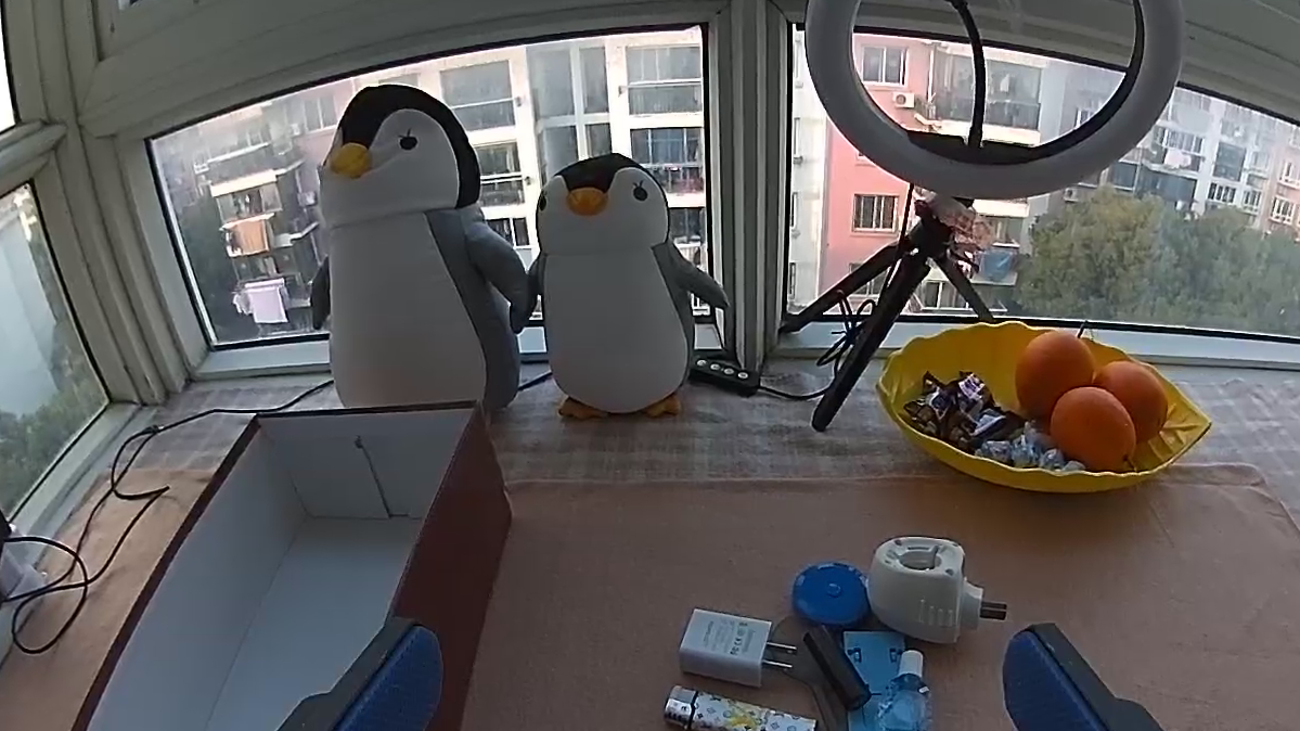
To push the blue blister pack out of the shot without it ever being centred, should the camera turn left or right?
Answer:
Left.
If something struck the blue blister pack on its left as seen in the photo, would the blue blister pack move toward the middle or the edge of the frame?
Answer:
The edge.
